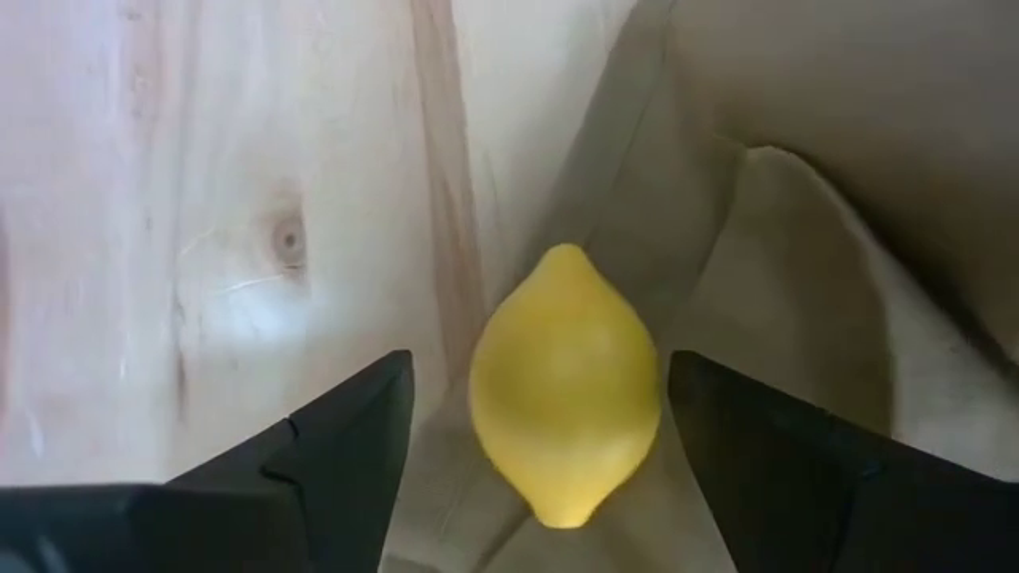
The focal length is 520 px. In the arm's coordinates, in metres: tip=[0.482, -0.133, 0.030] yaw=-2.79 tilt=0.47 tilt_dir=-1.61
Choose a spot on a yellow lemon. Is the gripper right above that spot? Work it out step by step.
Yellow lemon: pixel (566, 382)
Going straight down, the gripper lands at: (556, 370)
Gap right in the picture: about 0.001 m
Gap up in the picture: about -0.003 m
Picture right, in the arm's axes = (cos(yaw), sin(yaw)) = (cos(-2.79), sin(-2.79)) = (-0.939, -0.344)
Picture up, in the arm's axes = (-sin(yaw), cos(yaw)) = (0.344, -0.939)
Move = gap right * picture right + gap up * picture up = 0.001 * (-0.939, -0.344) + (-0.003) * (0.344, -0.939) = (-0.002, 0.002) m
Target = tip + move = (0.482, -0.133) + (-0.002, 0.002) = (0.480, -0.131) m
Distance to move = sqrt((-0.002)^2 + 0.002^2) = 0.003 m
Lined up (within 0.02 m)? 0.003 < 0.02, so yes
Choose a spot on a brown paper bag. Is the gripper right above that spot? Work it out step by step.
Brown paper bag: pixel (796, 239)
Going straight down, the gripper lands at: (556, 370)
Gap right in the picture: about 0.053 m
Gap up in the picture: about 0.028 m
Picture right, in the arm's axes = (cos(yaw), sin(yaw)) = (cos(-2.79), sin(-2.79)) = (-0.939, -0.344)
Picture up, in the arm's axes = (-sin(yaw), cos(yaw)) = (0.344, -0.939)
Move = gap right * picture right + gap up * picture up = 0.053 * (-0.939, -0.344) + 0.028 * (0.344, -0.939) = (-0.040, -0.045) m
Target = tip + move = (0.482, -0.133) + (-0.040, -0.045) = (0.442, -0.178) m
Distance to move = sqrt((-0.040)^2 + (-0.045)^2) = 0.060 m
Lined up (within 0.02 m)? 0.060 >= 0.02, so no
